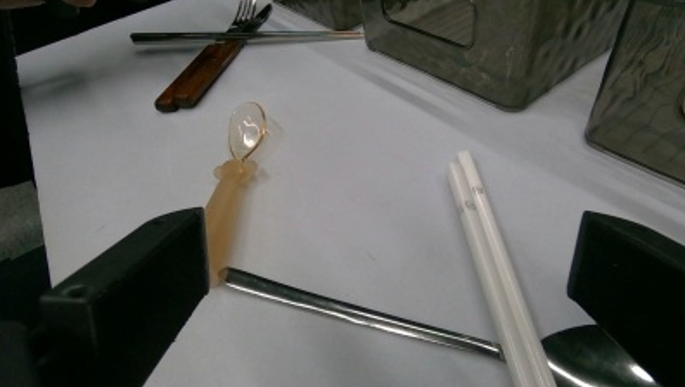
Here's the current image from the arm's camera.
Query: Along the viewing direction, how far away is the dark metal spoon at (372,317)?
[A] 77 mm
[B] 153 mm
Result: B
Query: How far back from the lens is the fork at (243,6)?
[A] 229 mm
[B] 438 mm
[C] 839 mm
Result: B
Query: Length of the straight line joining the dark metal spoon at (372,317) and the fork at (243,6)?
[A] 413 mm
[B] 260 mm
Result: A
Query: Please verify whether the lens is less than 64 mm from the surface at (480,377).
[A] Yes
[B] No
Result: B
Query: Estimate the distance from the camera to the surface at (97,234).
[A] 51 mm
[B] 25 mm
[C] 106 mm
[D] 219 mm
Result: D
Query: How far off is the surface at (204,94) from the surface at (123,140)?
[A] 72 mm
[B] 131 mm
[C] 241 mm
Result: A
Query: What is the true 3D distance from the surface at (97,234) to the surface at (480,377)?
[A] 339 mm
[B] 213 mm
Result: B
